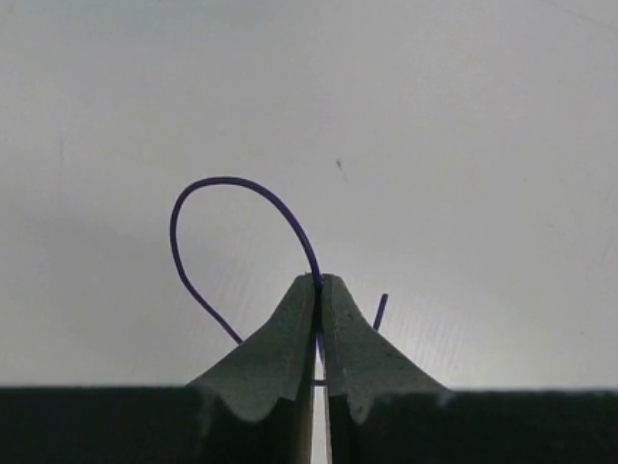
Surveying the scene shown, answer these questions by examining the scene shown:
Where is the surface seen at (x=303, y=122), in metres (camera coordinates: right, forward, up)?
(-0.006, 0.386, 0.075)

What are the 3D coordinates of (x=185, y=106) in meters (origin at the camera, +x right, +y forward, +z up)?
(-0.087, 0.380, 0.085)

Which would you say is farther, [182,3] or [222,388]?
[182,3]

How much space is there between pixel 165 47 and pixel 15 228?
0.16 meters

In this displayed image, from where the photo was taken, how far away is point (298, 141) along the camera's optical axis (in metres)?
0.38

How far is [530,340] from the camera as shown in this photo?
380mm

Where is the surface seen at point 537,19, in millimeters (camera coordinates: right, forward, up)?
(173, 418, 162)

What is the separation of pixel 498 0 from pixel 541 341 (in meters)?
0.25

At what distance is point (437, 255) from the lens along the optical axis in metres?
0.38

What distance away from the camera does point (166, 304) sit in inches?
14.19

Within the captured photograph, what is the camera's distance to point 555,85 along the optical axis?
411 mm

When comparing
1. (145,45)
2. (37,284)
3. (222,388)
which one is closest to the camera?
(222,388)

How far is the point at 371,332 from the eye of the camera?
101 millimetres

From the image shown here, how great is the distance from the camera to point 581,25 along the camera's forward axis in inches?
16.58

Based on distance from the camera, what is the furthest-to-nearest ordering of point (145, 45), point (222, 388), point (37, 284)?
1. point (145, 45)
2. point (37, 284)
3. point (222, 388)

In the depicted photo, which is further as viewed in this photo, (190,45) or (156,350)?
(190,45)

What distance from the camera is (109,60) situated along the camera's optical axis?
0.38m

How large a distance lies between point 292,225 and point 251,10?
0.520 ft

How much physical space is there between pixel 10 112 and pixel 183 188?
0.410 ft

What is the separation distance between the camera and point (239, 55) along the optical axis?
38.9 cm

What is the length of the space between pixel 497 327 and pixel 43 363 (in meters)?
0.30

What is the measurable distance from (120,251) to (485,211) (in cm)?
24.9

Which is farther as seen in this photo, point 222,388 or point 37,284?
point 37,284
